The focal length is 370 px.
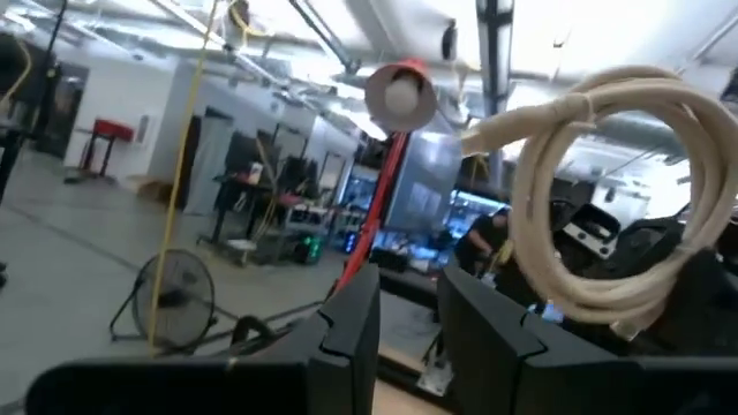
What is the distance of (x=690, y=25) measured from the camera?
8.170 feet

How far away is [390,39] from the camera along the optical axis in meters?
3.521

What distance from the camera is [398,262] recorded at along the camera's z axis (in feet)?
3.694

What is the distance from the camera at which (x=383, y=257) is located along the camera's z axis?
1136 mm

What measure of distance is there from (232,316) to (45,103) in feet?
6.122

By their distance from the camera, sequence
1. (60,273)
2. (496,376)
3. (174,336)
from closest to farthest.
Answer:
(496,376) → (174,336) → (60,273)

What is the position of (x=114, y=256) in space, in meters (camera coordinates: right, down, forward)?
(-2.300, 0.405, 3.309)

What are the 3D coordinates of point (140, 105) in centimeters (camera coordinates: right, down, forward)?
(-321.4, -146.6, 513.1)

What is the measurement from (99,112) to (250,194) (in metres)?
2.487

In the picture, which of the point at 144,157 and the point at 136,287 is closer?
the point at 136,287

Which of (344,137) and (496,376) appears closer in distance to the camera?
(496,376)

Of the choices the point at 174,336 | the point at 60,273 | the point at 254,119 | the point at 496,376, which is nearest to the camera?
the point at 496,376

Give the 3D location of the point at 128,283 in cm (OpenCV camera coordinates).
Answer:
(-189.0, 55.7, 287.5)

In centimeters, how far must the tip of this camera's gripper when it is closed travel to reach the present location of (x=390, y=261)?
102.9

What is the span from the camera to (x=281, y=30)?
13.760 ft

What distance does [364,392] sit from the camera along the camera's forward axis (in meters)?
0.072

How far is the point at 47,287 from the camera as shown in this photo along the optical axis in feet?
7.979

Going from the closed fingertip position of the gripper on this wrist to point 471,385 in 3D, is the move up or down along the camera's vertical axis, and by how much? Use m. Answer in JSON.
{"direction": "down", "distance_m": 0.018}

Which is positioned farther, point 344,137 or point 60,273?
point 344,137

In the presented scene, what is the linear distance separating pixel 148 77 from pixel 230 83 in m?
1.204

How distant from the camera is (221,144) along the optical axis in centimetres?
507.3

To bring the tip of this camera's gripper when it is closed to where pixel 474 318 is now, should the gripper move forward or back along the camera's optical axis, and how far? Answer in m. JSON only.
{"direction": "back", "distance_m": 0.033}

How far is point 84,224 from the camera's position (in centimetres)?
398.1

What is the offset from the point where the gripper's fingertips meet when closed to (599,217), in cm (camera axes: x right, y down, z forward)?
(18.0, -1.4, 20.1)

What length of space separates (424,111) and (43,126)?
8.932 ft

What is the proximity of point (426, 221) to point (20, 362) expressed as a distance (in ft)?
6.387

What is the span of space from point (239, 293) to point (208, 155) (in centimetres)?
242.3
